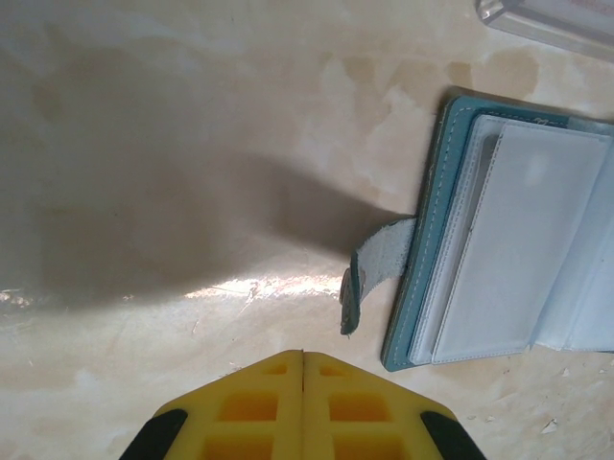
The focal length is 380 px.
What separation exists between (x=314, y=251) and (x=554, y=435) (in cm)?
22.9

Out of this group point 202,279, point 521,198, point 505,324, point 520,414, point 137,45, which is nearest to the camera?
point 137,45

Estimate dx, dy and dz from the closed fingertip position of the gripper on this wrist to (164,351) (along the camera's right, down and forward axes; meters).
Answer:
(-0.042, 0.001, 0.019)

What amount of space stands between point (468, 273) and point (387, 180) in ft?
0.161

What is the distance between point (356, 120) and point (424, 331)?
83mm

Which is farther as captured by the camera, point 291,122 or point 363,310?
point 363,310

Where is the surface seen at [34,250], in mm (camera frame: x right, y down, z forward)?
(-65, 4, 91)

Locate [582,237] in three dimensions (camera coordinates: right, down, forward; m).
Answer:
(0.118, 0.002, 0.156)

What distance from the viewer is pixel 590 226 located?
0.509 feet

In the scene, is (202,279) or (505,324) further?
(505,324)

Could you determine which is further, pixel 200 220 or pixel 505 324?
pixel 505 324

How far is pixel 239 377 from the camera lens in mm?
77

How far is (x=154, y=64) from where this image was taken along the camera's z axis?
0.087 m

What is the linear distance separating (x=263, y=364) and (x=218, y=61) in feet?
0.237

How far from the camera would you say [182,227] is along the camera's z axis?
10.2cm

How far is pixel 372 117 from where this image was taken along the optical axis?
112 millimetres

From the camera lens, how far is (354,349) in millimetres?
143

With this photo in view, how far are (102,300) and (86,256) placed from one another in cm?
1.3

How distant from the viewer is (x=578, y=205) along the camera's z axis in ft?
0.482

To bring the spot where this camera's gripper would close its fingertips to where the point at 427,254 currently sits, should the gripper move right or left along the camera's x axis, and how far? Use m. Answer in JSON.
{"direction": "right", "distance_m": 0.044}

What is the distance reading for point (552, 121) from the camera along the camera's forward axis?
0.135 m

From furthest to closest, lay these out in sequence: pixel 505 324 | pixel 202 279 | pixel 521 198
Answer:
1. pixel 505 324
2. pixel 521 198
3. pixel 202 279

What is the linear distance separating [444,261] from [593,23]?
0.098 m

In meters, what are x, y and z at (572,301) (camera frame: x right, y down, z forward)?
(0.122, 0.031, 0.167)

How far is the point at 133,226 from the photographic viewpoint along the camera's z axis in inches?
3.84

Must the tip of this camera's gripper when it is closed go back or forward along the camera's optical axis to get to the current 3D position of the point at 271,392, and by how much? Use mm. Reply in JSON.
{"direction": "back", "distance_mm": 22}

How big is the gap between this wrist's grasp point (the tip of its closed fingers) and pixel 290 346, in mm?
38
